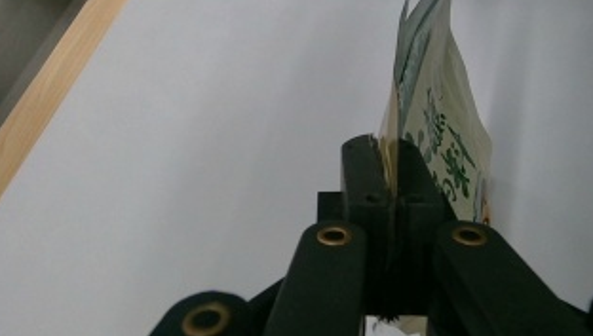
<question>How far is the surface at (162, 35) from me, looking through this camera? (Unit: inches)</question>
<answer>15.6 in</answer>
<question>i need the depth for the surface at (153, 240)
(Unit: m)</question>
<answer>0.305 m</answer>
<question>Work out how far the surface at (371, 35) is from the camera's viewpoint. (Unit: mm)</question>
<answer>316 mm</answer>
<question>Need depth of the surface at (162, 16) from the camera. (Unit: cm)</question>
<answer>40.7 cm</answer>
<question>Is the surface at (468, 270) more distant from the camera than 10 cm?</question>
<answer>No</answer>
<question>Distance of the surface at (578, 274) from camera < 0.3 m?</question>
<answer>Yes</answer>
